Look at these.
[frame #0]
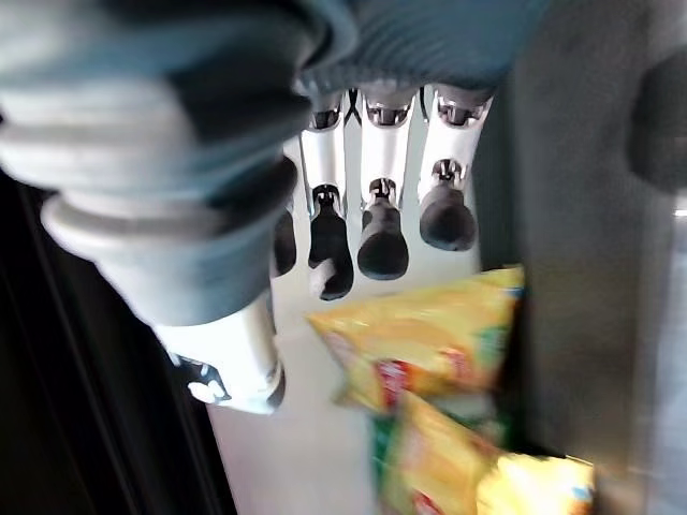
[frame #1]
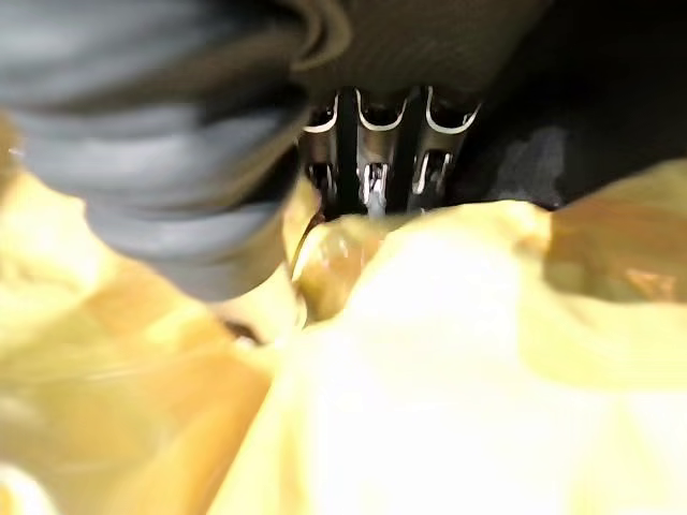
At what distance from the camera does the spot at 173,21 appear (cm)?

4.2

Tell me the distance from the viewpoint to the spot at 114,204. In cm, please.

6.5

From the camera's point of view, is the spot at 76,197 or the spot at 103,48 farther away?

spot at 76,197

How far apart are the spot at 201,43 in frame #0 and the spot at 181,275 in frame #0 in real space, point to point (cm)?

4.6

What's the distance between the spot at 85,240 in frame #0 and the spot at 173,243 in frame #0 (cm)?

1.8

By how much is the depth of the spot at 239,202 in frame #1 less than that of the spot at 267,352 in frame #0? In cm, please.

3.8

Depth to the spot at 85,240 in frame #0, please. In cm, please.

6.8

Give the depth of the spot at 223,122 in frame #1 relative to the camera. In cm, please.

5.6

